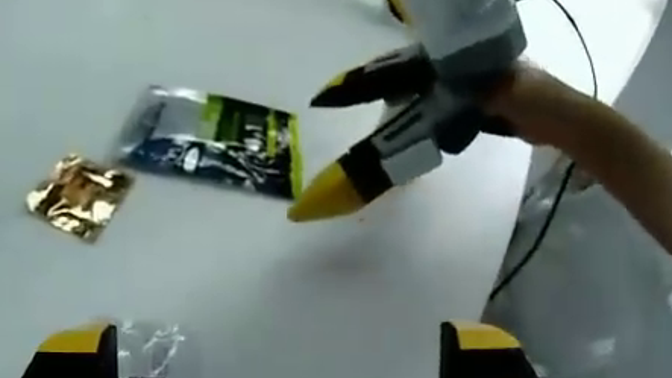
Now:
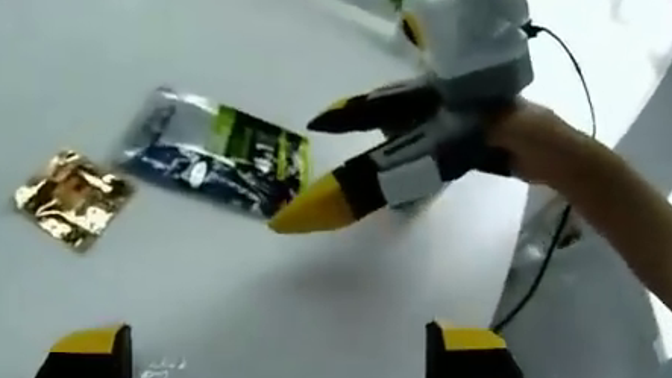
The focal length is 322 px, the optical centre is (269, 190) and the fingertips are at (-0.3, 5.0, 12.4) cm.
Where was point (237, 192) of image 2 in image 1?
[228, 172]
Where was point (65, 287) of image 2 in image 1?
[77, 278]
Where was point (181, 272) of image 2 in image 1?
[182, 251]
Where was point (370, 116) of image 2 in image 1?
[371, 87]
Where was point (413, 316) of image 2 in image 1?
[417, 279]
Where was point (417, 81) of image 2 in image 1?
[411, 49]
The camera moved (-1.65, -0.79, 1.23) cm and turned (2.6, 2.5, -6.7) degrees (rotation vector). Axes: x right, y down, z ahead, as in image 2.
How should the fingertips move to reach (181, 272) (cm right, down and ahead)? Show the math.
Same point in image 1: (182, 251)
Lens distortion: small
Corrected for the turn = (182, 251) rotated by (-2.6, -2.5, 6.7) degrees = (158, 255)
Shift in x = 158 - 181 = -23 px
Pixels from centre = 158 - 269 = -111 px
Depth = (focal length * move right - pixels from centre * move ahead) / shift = (322 * (-1.65) - (-111) * 1.23) / (-23) = (-531.3 - (-136.53)) / (-23) = -394.77 / (-23) = 17.2 cm
Right of the camera ≈ -4.9 cm
Down from the camera ≈ 4.6 cm
From the fingertips = (right, down, depth) - fingertips = (-4.9, 4.6, 17.2) - (-0.3, 5.0, 12.4) = (-4.6, -0.4, 4.8) cm
Would the fingertips close on that exact spot? no
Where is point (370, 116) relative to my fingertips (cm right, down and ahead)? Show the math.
Same point in image 1: (371, 87)
Lens distortion: small
Corrected for the turn = (371, 87) rotated by (-2.6, -2.5, 6.7) degrees = (365, 116)
Shift in x = 365 - 370 = -5 px, too small to triangulate
Estimated depth ≈ 24.3 cm
Right of the camera ≈ 8.1 cm
Down from the camera ≈ -5.9 cm
From the fingertips = (right, down, depth) - fingertips = (8.1, -5.9, 24.3) - (-0.3, 5.0, 12.4) = (8.4, -10.9, 11.9) cm
Would the fingertips close on that exact spot? no
